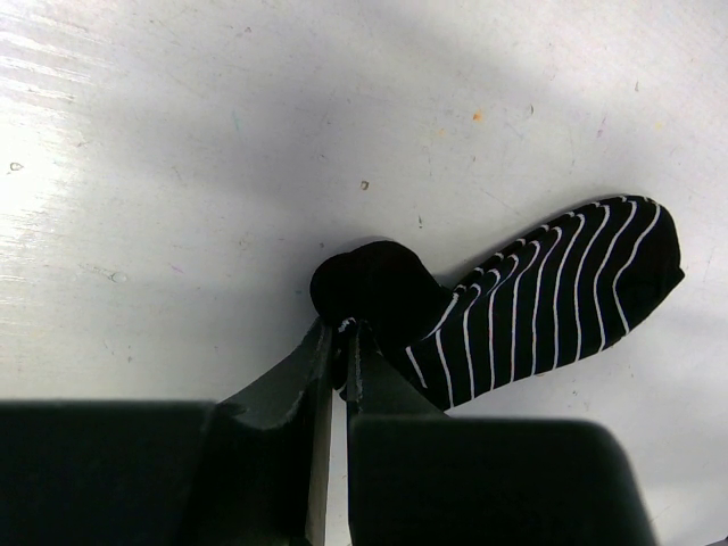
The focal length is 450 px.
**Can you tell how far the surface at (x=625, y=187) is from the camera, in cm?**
It's about 18.5 centimeters away.

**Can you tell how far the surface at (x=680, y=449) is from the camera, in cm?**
It's about 33.8 centimeters away.

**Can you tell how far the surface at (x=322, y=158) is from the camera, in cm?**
It's about 12.9 centimeters away.

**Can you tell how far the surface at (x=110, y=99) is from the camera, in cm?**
It's about 10.3 centimeters away.

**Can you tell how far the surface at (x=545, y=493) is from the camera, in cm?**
It's about 3.0 centimeters away.

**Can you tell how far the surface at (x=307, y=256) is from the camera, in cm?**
It's about 14.1 centimeters away.

